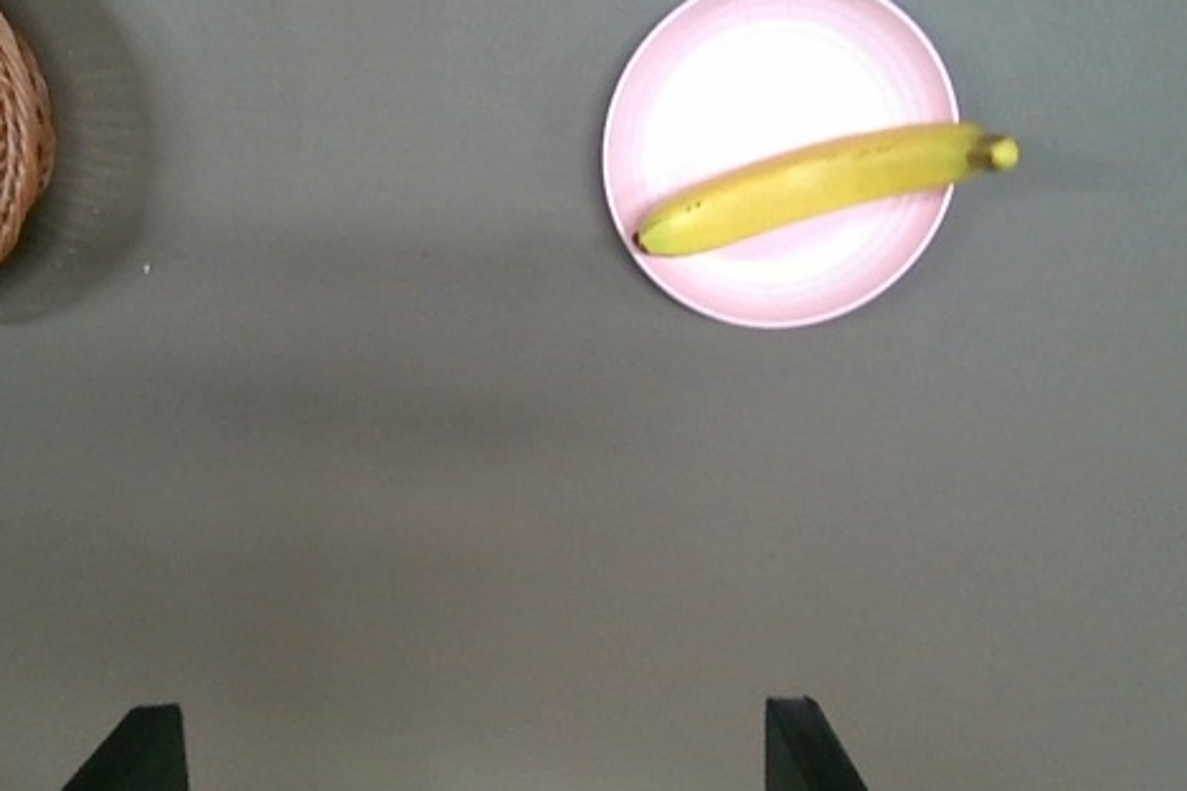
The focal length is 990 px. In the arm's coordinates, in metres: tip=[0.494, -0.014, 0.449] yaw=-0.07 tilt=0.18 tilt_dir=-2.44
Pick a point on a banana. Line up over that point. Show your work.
Banana: at (820, 188)
Spot straight below the gripper: (609, 282)
Error right in the picture ≈ 0.115 m
Error up in the picture ≈ 0.059 m
Picture right, in the arm's axes = (cos(yaw), sin(yaw)) = (cos(-0.07), sin(-0.07)) = (0.998, -0.070)
Picture up, in the arm's axes = (-sin(yaw), cos(yaw)) = (0.070, 0.998)
Move = error right * picture right + error up * picture up = 0.115 * (0.998, -0.070) + 0.059 * (0.070, 0.998) = (0.119, 0.051) m
Goal = tip + move = (0.494, -0.014) + (0.119, 0.051) = (0.613, 0.037) m
Length of the move = sqrt(0.119^2 + 0.051^2) = 0.129 m
Already lined up (within 0.02 m)? 0.129 >= 0.02, so no
